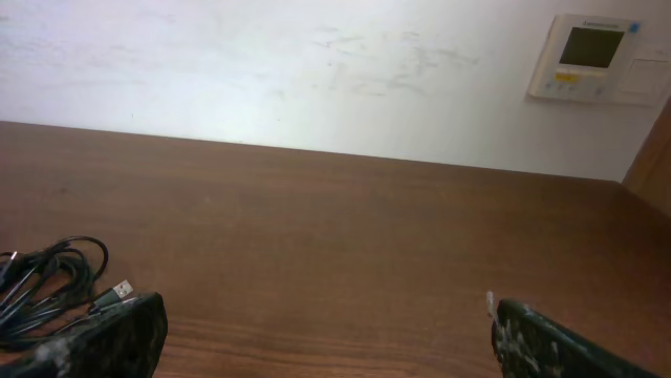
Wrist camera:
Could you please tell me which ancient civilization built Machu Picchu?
Machu Picchu was built by the Inca civilization.
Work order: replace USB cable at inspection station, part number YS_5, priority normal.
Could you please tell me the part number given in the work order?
The part number is YS_5.
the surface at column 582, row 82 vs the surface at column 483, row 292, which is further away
surface at column 582, row 82
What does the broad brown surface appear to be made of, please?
Wood or a wood-look material
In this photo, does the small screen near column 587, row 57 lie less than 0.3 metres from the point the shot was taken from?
no
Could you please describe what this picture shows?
A mostly empty brown wooden surface stands against a white wall, with a bundle of dark cable at the left, a panel with a screen on the wall at the upper right, and dark gripper fingers at the bottom corners.
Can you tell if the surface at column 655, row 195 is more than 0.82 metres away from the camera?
no
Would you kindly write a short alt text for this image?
A brown surface by a white wall, with a coiled cable and a wall-mounted panel.
